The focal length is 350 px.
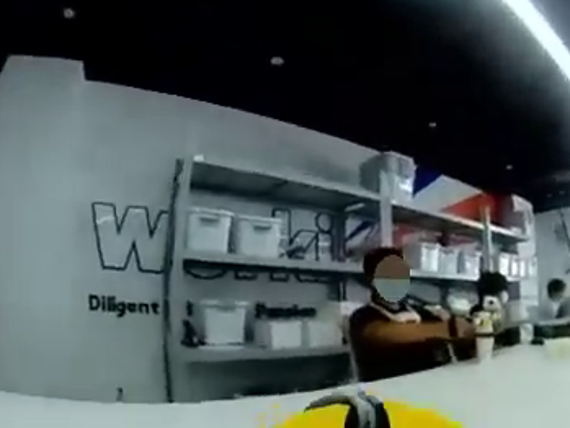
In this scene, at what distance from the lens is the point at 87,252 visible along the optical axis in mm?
2151

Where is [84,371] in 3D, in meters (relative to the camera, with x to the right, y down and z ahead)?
(-1.466, 1.000, 1.930)

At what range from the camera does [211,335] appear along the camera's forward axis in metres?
2.030

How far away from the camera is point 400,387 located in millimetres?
909

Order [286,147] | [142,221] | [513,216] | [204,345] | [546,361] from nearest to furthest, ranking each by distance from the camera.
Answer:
1. [546,361]
2. [204,345]
3. [142,221]
4. [286,147]
5. [513,216]

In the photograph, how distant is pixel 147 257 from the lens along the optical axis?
2367mm

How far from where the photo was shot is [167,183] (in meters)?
2.549

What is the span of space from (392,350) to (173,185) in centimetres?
197.1

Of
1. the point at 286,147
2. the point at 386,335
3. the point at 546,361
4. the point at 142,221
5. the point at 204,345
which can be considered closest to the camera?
the point at 546,361

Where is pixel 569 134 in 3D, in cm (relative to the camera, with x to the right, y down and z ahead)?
(314.4, -103.4, 289.4)

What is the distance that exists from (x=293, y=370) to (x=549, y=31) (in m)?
3.138

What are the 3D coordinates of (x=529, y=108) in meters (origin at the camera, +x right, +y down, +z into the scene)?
(2.291, -1.116, 2.637)

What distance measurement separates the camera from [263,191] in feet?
8.844

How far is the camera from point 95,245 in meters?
2.193

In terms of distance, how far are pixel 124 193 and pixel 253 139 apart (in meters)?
1.194

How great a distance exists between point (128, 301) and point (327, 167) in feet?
7.016

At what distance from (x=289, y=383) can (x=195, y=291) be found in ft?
3.450

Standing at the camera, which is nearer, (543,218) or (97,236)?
(97,236)

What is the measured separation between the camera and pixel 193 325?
7.470 ft

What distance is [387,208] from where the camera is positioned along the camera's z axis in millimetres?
2607

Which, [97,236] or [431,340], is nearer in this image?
[431,340]

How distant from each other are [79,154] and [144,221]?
0.737 meters

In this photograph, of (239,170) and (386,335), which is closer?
(386,335)
